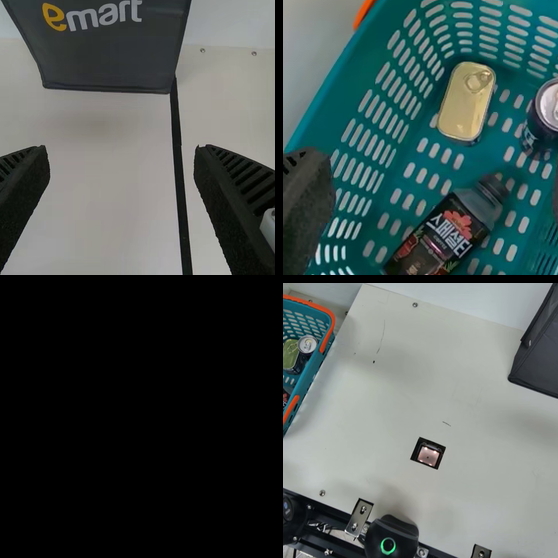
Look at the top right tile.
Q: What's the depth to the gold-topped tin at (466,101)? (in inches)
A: 18.7in
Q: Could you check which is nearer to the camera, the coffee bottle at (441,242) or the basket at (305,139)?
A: The basket
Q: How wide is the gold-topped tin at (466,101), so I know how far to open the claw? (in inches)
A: 2.2in
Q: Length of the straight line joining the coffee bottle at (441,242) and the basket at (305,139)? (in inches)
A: 7.2in
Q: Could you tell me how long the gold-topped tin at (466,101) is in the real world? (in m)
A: 0.102m
